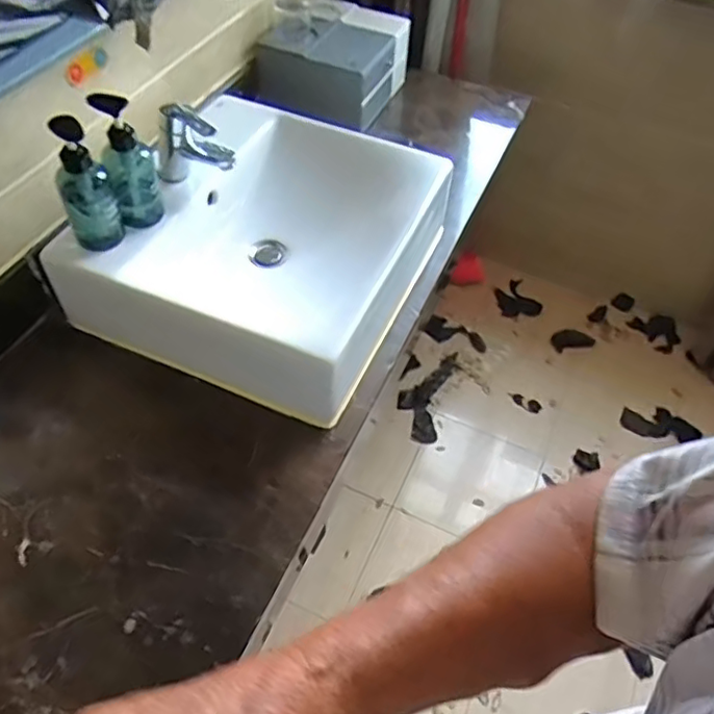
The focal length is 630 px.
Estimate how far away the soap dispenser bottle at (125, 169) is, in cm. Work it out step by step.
Opposite edges: (104, 93), (152, 226)
Real span ≈ 19.9 cm
Span in pixels = √((152 − 104)² + (226 − 93)²) = 141 px
Distance from the camera = focal length × real span / span in pixels = 630 × 19.9 / 141 = 88.9 cm
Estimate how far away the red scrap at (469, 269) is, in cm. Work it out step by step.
Opposite edges: (450, 275), (484, 275)
Real span ≈ 10.1 cm
Span in pixels = 484 − 450 = 34 px
Distance from the camera = focal length × real span / span in pixels = 630 × 10.1 / 34 = 187.1 cm
